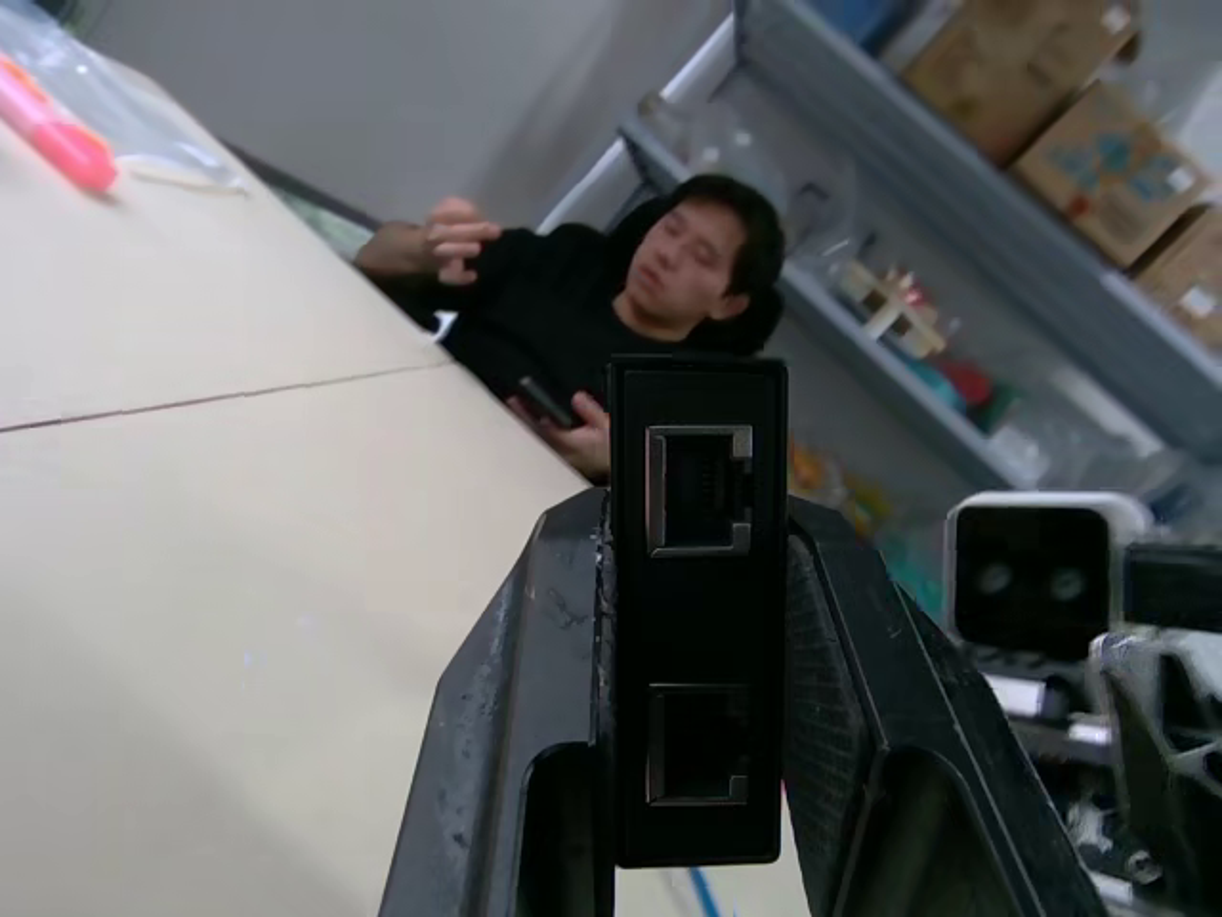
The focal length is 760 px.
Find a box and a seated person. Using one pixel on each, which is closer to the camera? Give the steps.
Box: pixel (695, 574), depth: about 8.3 cm
Seated person: pixel (661, 285), depth: about 103.0 cm
Depths: 8.3 < 103.0
Closer: box
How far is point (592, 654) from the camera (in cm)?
6.5
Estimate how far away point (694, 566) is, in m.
0.083
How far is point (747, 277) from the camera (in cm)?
105.0
